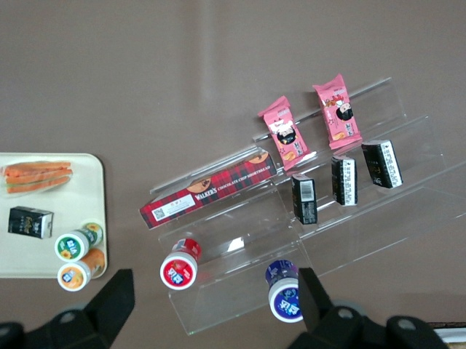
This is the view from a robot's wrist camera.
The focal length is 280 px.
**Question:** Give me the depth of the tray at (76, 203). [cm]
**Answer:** 58.5cm.

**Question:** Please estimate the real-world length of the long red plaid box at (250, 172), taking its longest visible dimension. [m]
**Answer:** 0.237m.

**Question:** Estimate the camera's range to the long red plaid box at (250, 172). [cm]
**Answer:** 46.5cm.

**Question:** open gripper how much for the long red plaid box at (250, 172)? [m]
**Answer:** 0.043m.

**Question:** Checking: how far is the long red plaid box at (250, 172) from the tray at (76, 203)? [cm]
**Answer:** 38.2cm.

